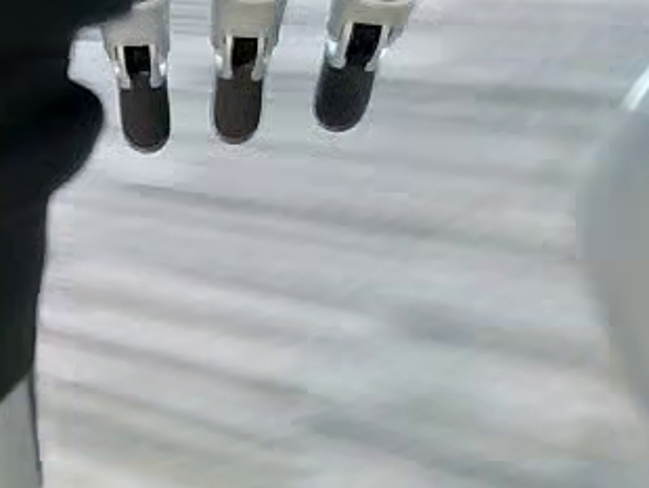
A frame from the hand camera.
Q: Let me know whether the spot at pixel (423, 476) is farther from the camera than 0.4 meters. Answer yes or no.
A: yes
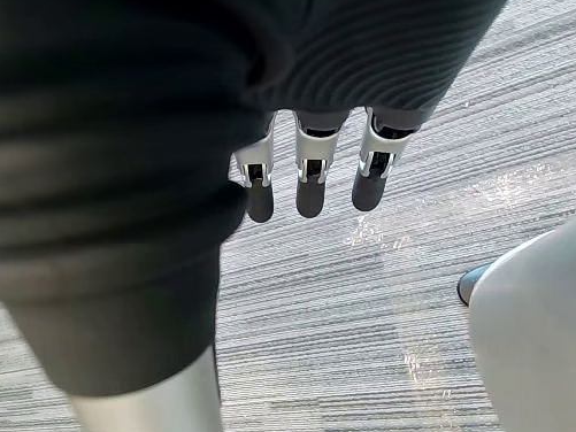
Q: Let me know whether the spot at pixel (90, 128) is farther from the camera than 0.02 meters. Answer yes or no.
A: yes
